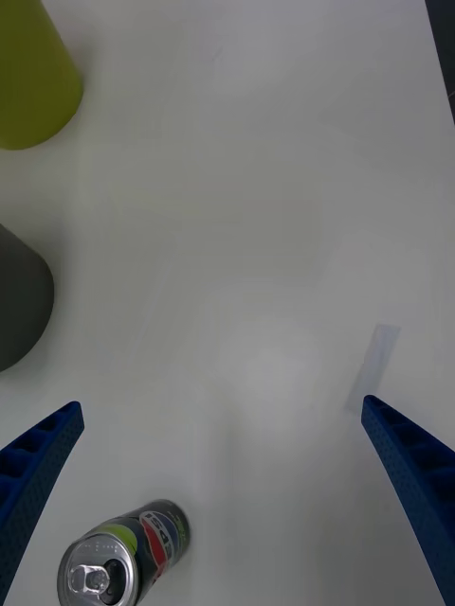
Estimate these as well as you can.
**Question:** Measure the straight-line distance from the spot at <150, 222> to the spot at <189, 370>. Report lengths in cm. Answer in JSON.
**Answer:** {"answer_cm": 17.0}

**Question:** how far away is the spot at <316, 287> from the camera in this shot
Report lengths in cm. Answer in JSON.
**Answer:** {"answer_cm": 34.6}

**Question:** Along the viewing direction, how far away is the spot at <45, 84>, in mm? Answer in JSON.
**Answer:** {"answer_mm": 431}

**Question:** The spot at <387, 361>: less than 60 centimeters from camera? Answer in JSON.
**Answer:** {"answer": true}

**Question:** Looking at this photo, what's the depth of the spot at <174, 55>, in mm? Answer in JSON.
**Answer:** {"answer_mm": 472}

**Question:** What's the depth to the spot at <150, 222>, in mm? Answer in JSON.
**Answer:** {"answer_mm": 406}

